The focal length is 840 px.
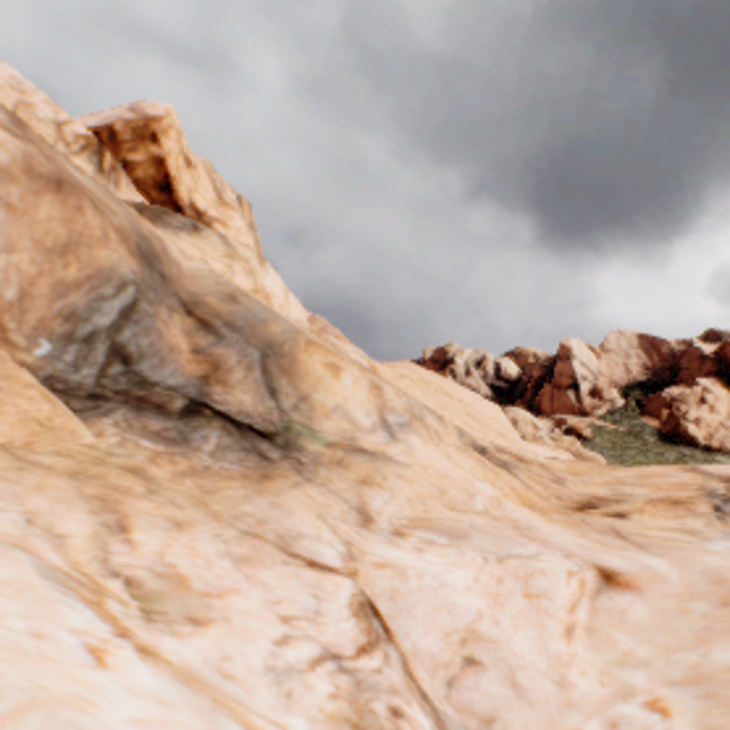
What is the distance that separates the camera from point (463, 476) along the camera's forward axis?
1352cm

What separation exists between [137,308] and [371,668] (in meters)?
6.72

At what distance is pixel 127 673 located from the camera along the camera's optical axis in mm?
5413

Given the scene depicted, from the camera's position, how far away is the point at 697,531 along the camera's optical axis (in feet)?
42.3

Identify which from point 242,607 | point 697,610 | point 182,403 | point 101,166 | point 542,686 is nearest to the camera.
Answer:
point 242,607

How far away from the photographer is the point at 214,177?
111 ft

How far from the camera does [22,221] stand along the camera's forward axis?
11722 mm

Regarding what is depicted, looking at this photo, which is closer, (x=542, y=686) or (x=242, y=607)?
(x=242, y=607)

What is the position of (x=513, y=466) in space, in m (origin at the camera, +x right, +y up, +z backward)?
(2.77, -1.90, -15.13)

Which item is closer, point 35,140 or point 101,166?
point 35,140

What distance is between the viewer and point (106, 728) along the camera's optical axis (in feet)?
13.0

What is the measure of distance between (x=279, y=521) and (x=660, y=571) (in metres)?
4.99

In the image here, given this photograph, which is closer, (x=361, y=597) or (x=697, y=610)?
(x=361, y=597)

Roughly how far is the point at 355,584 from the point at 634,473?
10.3 m

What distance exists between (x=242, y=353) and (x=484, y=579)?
5.40m

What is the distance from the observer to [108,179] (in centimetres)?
2601

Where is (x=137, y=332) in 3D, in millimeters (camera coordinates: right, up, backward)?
(-2886, 349, -11909)

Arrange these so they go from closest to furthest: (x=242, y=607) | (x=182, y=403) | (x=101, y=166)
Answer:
1. (x=242, y=607)
2. (x=182, y=403)
3. (x=101, y=166)

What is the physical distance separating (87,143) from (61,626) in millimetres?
22009

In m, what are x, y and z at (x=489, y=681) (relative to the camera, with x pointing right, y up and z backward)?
(1.24, -3.16, -7.98)

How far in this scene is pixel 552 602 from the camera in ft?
30.3

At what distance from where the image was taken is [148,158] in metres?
28.7

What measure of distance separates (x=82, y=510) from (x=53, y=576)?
1719 mm
